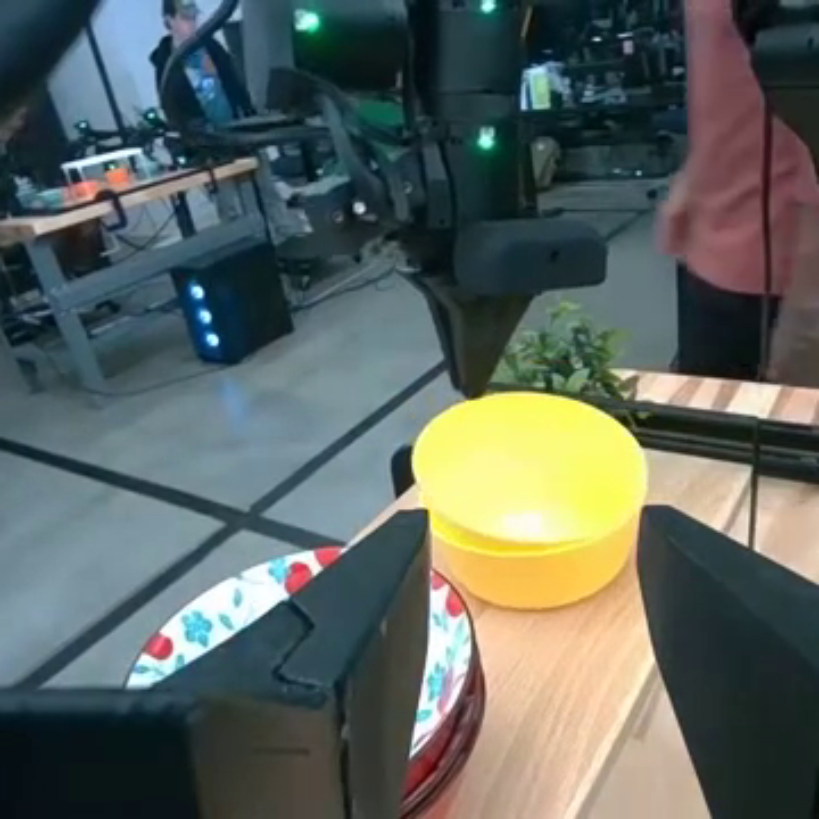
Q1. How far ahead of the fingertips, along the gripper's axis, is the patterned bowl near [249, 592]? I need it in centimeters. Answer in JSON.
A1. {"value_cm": 15.4}

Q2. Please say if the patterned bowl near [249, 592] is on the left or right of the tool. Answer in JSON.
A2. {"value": "left"}

